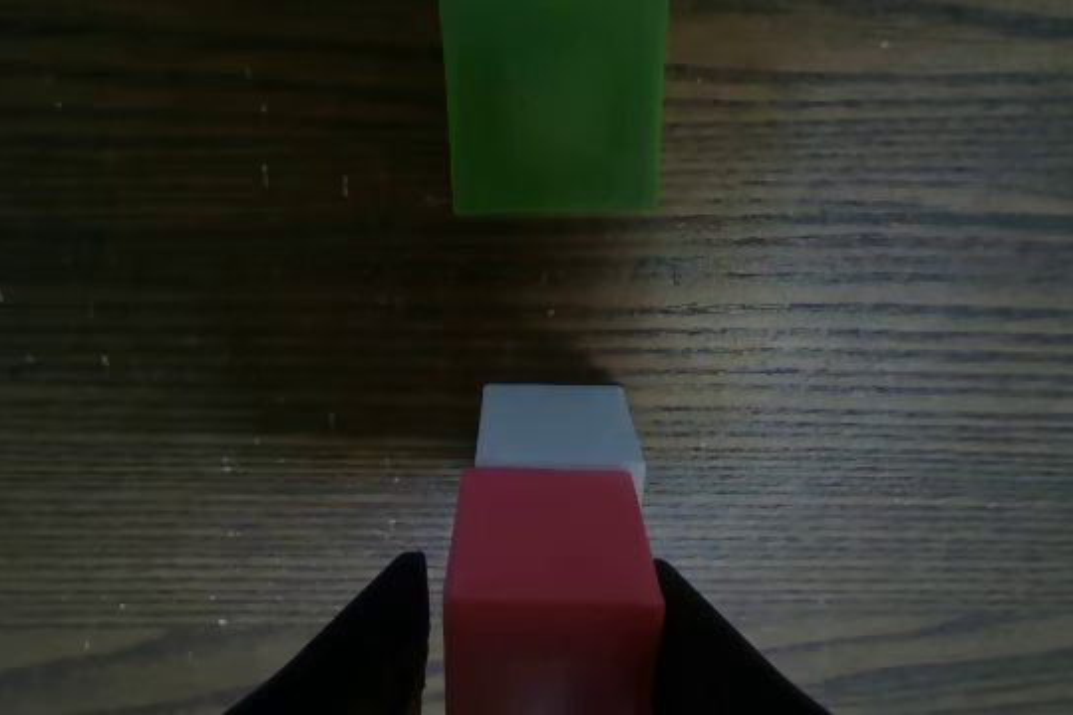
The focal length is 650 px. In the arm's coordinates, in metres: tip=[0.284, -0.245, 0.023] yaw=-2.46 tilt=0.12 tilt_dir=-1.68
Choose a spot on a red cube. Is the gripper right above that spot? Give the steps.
Red cube: pixel (553, 567)
Where the gripper would land: (525, 597)
Gap right in the picture ≈ 0.004 m
Gap up in the picture ≈ 0.016 m
Picture right, in the arm's axes = (cos(yaw), sin(yaw)) = (cos(-2.46), sin(-2.46)) = (-0.777, -0.630)
Picture up, in the arm's axes = (-sin(yaw), cos(yaw)) = (0.630, -0.777)
Move = gap right * picture right + gap up * picture up = 0.004 * (-0.777, -0.630) + 0.016 * (0.630, -0.777) = (0.007, -0.015) m
Goal = tip + move = (0.284, -0.245) + (0.007, -0.015) = (0.291, -0.260) m
Length of the move = sqrt(0.007^2 + (-0.015)^2) = 0.017 m
Lined up (within 0.02 m)? 0.017 < 0.02, so yes
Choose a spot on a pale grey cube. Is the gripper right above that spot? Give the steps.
Pale grey cube: pixel (559, 431)
Where the gripper would land: (525, 597)
Gap right in the picture ≈ 0.006 m
Gap up in the picture ≈ 0.018 m
Picture right, in the arm's axes = (cos(yaw), sin(yaw)) = (cos(-2.46), sin(-2.46)) = (-0.777, -0.630)
Picture up, in the arm's axes = (-sin(yaw), cos(yaw)) = (0.630, -0.777)
Move = gap right * picture right + gap up * picture up = 0.006 * (-0.777, -0.630) + 0.018 * (0.630, -0.777) = (0.007, -0.018) m
Goal = tip + move = (0.284, -0.245) + (0.007, -0.018) = (0.291, -0.263) m
Length of the move = sqrt(0.007^2 + (-0.018)^2) = 0.019 m
Lined up (within 0.02 m)? 0.019 < 0.02, so yes
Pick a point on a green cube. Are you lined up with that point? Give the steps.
Green cube: pixel (555, 100)
Where the gripper would land: (525, 597)
Gap right in the picture ≈ 0.005 m
Gap up in the picture ≈ 0.069 m
Picture right, in the arm's axes = (cos(yaw), sin(yaw)) = (cos(-2.46), sin(-2.46)) = (-0.777, -0.630)
Picture up, in the arm's axes = (-sin(yaw), cos(yaw)) = (0.630, -0.777)
Move = gap right * picture right + gap up * picture up = 0.005 * (-0.777, -0.630) + 0.069 * (0.630, -0.777) = (0.040, -0.057) m
Goal = tip + move = (0.284, -0.245) + (0.040, -0.057) = (0.324, -0.302) m
Length of the move = sqrt(0.040^2 + (-0.057)^2) = 0.070 m
Lined up (within 0.02 m)? 0.070 >= 0.02, so no
